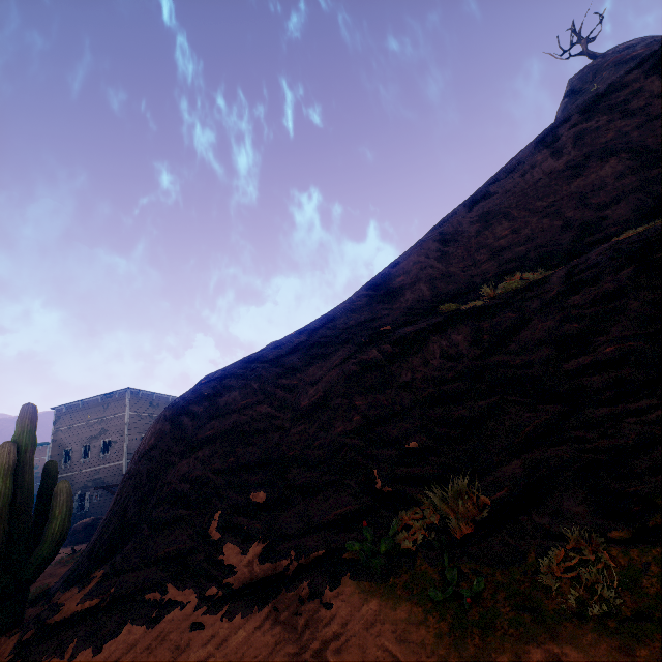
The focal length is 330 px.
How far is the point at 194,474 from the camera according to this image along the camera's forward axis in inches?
293

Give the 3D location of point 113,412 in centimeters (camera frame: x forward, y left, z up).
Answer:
(2892, 1903, -709)

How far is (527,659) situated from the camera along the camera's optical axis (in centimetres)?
237

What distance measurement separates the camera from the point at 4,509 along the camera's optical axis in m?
5.91

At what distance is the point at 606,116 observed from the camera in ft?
34.4

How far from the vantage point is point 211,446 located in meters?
8.17

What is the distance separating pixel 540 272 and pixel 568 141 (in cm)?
578

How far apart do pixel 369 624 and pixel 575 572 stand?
6.33 ft

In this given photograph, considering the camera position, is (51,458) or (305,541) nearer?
(305,541)

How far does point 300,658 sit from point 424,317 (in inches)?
313

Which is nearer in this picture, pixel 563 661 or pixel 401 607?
pixel 563 661

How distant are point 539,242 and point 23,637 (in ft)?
45.3

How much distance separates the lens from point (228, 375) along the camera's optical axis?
439 inches

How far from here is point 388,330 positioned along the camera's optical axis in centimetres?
934

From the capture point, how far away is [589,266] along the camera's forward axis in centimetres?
660

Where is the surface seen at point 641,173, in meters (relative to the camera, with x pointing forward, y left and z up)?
(8.91, -8.37, 4.25)

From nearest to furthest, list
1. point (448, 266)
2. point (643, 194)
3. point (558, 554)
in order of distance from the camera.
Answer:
point (558, 554) < point (643, 194) < point (448, 266)

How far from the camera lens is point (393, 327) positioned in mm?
9500

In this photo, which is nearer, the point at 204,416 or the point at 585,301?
the point at 585,301

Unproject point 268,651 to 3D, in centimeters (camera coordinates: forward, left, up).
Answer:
(327, 62, -316)

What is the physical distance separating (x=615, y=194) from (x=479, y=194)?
15.7 feet

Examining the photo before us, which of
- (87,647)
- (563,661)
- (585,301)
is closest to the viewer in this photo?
(563,661)

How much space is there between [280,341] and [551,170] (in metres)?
11.0
